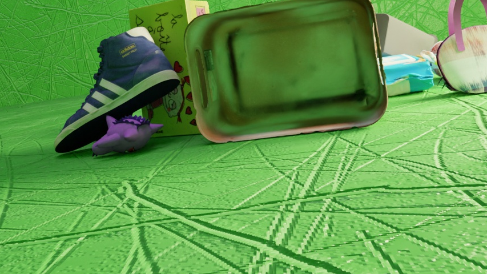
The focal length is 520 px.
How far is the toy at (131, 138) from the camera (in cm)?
75.8
